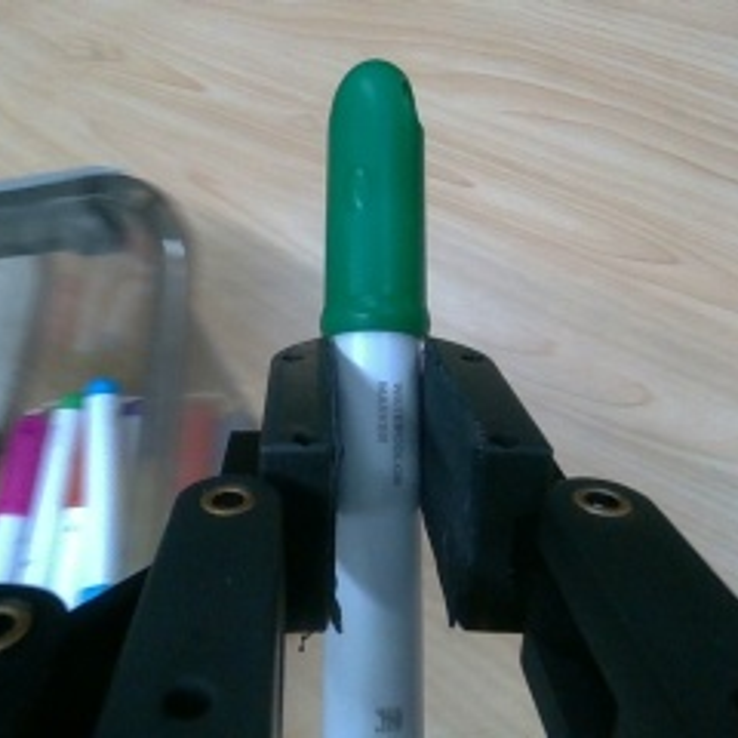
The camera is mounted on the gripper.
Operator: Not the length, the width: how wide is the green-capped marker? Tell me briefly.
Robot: Somewhere near 16 mm.
